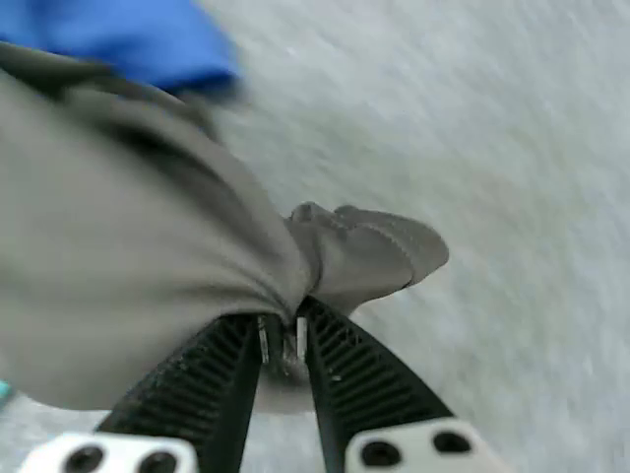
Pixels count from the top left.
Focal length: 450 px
Which is closer to the camera if you compare the grey shirt at [139, 256] and pixel [599, 56]?
1: pixel [599, 56]
2: the grey shirt at [139, 256]
2
Which is closer to the camera if you compare pixel [133, 26] and pixel [611, 393]?
1: pixel [611, 393]
2: pixel [133, 26]
2
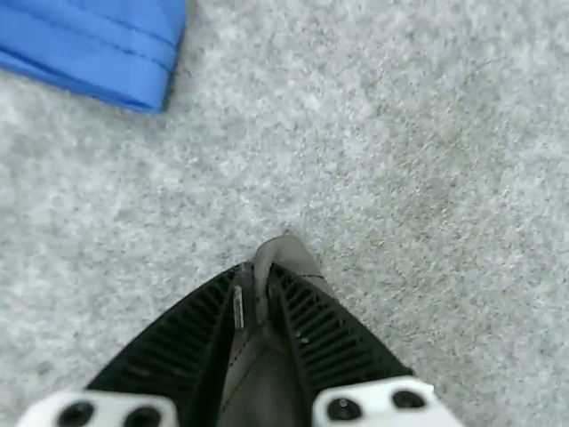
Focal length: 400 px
Which is closer to the camera if you compare pixel [99, 397] and pixel [352, 269]?
1: pixel [99, 397]
2: pixel [352, 269]
1
Which is closer to the camera if you compare the blue shirt at [90, 45] and pixel [24, 402]?
1: pixel [24, 402]
2: the blue shirt at [90, 45]
2
